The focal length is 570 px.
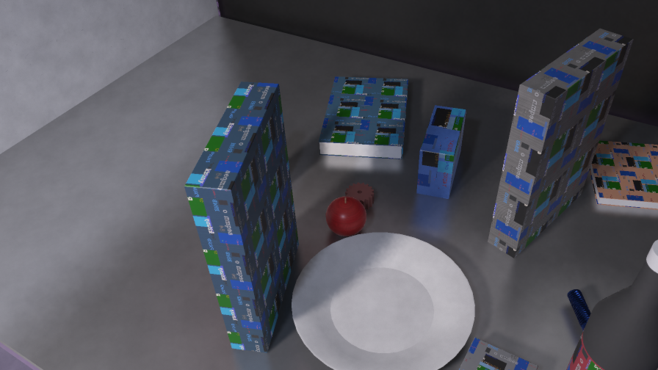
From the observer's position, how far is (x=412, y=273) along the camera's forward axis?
873mm

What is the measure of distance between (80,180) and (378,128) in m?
0.575

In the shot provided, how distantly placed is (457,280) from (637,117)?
0.616 m

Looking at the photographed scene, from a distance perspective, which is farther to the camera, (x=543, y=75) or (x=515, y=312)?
(x=515, y=312)

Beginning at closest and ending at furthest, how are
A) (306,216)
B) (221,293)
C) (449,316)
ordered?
(221,293) < (449,316) < (306,216)

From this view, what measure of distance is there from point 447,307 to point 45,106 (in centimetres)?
92.7

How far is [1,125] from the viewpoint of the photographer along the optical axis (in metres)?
1.138

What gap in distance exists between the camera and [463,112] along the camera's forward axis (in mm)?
1017

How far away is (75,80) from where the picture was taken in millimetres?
1252

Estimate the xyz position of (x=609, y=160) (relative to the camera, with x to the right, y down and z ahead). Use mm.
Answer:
(502, -44, 1027)

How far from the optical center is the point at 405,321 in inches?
31.95

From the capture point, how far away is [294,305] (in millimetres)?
816

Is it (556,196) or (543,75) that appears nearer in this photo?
(543,75)

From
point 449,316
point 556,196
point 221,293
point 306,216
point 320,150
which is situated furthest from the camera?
point 320,150

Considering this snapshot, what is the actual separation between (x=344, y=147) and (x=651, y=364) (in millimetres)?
647

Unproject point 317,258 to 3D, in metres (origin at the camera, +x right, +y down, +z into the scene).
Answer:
(-0.017, 0.113, 0.880)

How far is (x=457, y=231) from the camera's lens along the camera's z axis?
939 mm

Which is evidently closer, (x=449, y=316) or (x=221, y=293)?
(x=221, y=293)

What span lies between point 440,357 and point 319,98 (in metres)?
0.672

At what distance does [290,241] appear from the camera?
0.871 metres

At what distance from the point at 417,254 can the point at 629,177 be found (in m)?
0.416

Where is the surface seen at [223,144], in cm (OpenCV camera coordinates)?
(-11.8, -4.5, 63.9)

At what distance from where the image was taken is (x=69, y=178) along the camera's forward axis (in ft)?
3.571
